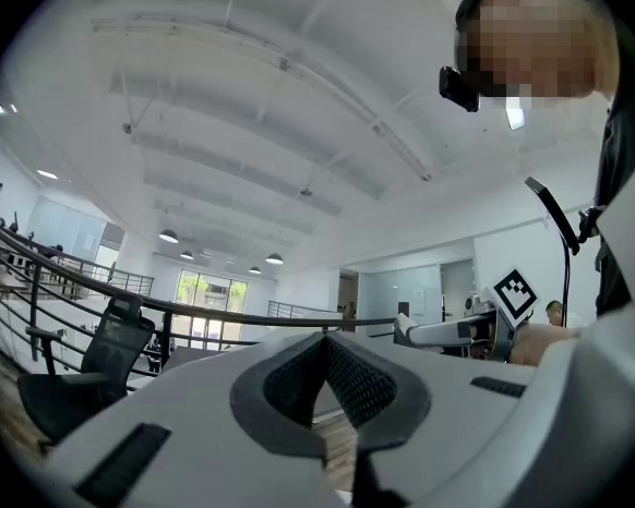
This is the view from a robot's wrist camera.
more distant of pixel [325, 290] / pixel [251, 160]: pixel [325, 290]
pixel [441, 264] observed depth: 4.01 m
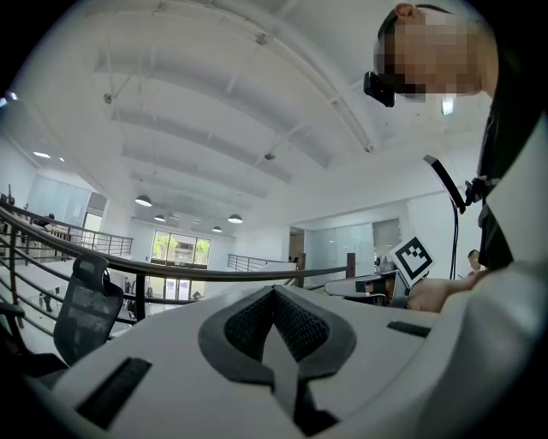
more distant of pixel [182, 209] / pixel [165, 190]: pixel [182, 209]
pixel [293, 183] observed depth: 4.42 m
